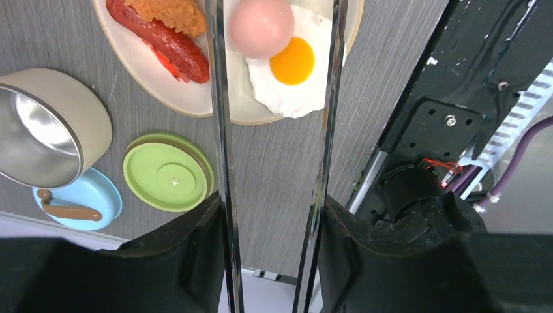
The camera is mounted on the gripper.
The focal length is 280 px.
**At what distance from the camera does the green lid @ 165,179 appear?**
34.9 centimeters.

**Work out how far the gripper fingertips are from the fried egg.**
12.9 centimeters.

**Would lining up on the green lid @ 165,179 mean heading right?**
No.

